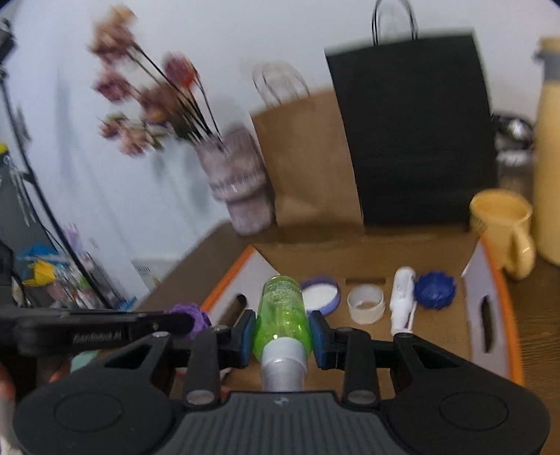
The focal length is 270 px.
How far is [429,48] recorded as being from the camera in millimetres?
294

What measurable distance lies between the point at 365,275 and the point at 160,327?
0.275 metres

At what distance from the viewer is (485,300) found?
8.54 inches

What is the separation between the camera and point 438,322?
267 millimetres

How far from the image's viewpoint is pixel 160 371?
0.221 ft

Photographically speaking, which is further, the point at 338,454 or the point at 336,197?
the point at 336,197

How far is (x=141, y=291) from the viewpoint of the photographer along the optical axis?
1.405 metres

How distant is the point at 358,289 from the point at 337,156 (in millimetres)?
266

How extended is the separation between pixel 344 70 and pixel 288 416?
45.0 centimetres

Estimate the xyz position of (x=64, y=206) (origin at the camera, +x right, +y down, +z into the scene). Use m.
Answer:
(-1.382, -0.169, 1.365)

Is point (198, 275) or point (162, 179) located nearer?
point (198, 275)

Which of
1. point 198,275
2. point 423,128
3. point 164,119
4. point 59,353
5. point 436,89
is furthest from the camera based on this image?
point 198,275

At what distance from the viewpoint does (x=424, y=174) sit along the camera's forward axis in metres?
0.398

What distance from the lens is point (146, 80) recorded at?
0.627 meters

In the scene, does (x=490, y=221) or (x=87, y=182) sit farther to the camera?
(x=87, y=182)

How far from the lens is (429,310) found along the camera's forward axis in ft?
0.940

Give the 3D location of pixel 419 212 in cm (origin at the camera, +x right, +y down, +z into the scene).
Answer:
(24.1, -3.1, 43.2)

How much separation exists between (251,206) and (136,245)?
81.8 cm

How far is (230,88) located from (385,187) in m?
0.411

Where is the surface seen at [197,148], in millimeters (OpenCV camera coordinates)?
(-175, -172, 555)

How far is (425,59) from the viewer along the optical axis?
1.005 ft

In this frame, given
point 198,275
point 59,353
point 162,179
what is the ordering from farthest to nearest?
point 162,179 → point 198,275 → point 59,353

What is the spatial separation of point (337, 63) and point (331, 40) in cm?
11.6
